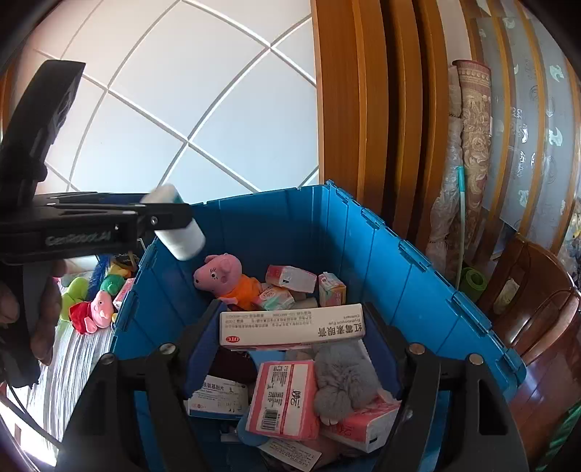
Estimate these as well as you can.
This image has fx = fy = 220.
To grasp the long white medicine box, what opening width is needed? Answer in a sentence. I'd put it at 1.8 centimeters.
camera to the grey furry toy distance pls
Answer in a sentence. The grey furry toy sits about 24.2 centimeters away.
